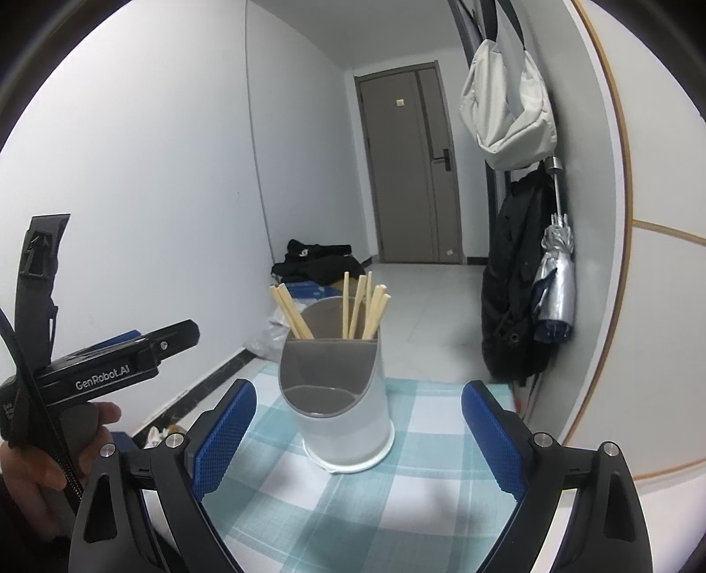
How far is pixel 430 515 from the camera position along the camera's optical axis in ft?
0.685

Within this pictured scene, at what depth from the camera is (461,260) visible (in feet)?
8.158

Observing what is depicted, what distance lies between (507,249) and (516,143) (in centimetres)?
20.0

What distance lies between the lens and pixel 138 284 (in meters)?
0.783

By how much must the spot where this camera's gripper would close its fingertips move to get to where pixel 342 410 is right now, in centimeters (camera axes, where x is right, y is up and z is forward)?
(-1.8, -5.9, 10.7)

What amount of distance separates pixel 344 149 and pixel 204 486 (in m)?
2.568

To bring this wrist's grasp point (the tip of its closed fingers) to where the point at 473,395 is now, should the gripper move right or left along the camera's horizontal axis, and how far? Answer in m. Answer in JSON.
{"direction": "right", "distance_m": 0.045}

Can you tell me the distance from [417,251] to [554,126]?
2.368 meters

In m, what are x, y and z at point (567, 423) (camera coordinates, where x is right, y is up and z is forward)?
(0.356, -0.202, 0.336)

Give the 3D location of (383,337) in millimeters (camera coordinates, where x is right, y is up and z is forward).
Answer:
(116, -164, 1420)

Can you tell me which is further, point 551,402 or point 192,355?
point 192,355

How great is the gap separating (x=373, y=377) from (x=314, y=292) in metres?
1.255

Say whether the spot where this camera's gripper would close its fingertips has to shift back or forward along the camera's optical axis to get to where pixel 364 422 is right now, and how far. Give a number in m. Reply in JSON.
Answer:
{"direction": "forward", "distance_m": 0.122}

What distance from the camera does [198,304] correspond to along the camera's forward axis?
3.470 feet

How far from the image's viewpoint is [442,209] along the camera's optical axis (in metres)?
2.354

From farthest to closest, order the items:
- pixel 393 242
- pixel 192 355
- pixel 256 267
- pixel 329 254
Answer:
pixel 393 242 → pixel 329 254 → pixel 256 267 → pixel 192 355

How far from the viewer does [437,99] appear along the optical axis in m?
1.883

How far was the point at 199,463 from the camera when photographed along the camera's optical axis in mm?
62

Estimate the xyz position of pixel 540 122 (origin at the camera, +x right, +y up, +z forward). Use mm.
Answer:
(301, 309, 303)

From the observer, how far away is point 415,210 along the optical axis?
2.472m

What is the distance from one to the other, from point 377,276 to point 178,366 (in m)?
1.797

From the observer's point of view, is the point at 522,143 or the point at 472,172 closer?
the point at 522,143

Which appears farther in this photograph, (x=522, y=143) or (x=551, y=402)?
(x=551, y=402)

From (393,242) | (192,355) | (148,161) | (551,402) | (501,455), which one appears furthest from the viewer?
(393,242)

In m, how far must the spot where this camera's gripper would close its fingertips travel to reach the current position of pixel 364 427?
0.152

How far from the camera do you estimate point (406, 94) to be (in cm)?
196.4

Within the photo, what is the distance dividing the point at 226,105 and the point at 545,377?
172.8 centimetres
